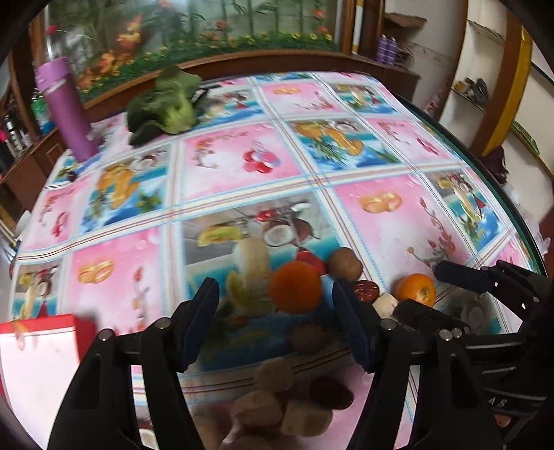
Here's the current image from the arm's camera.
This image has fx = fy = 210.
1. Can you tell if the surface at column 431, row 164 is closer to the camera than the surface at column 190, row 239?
No
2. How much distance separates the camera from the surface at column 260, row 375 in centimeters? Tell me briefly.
I'd estimate 10.0 cm.
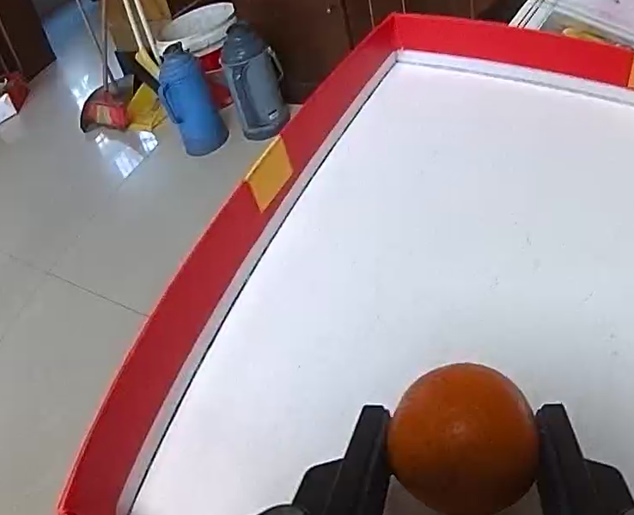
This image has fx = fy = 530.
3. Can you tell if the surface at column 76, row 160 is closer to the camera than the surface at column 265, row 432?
No
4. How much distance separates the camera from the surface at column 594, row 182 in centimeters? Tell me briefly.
I'd estimate 18.8 cm.
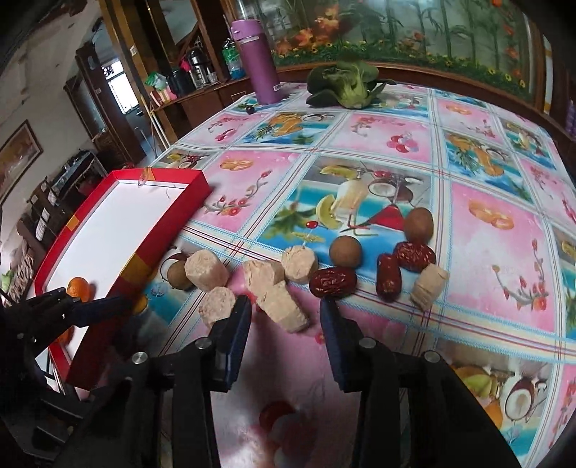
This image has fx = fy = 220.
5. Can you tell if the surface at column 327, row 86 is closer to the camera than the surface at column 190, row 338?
No
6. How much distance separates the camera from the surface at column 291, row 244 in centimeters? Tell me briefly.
I'd estimate 16.5 cm.
